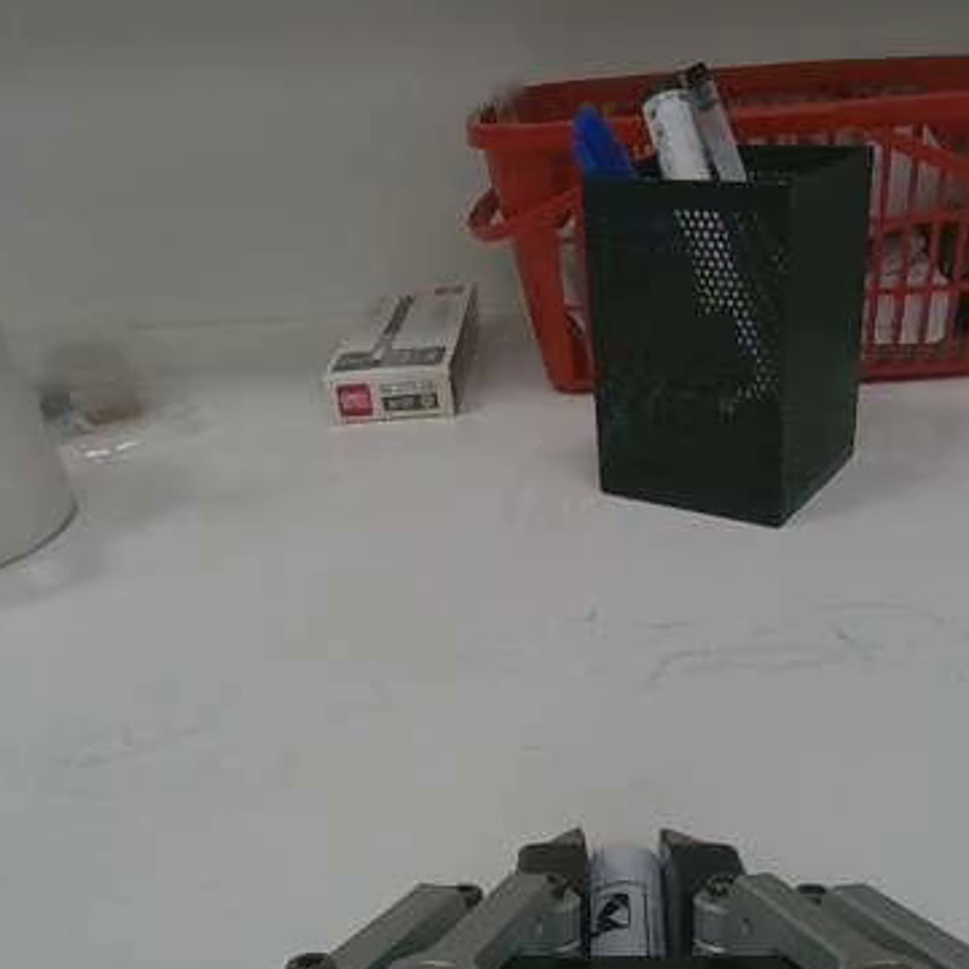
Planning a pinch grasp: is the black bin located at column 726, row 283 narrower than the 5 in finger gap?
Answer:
Yes.
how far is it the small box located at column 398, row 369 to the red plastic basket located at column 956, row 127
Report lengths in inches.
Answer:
About 9.6 in.
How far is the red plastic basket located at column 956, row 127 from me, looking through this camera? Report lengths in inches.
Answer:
15.4 in from the camera.
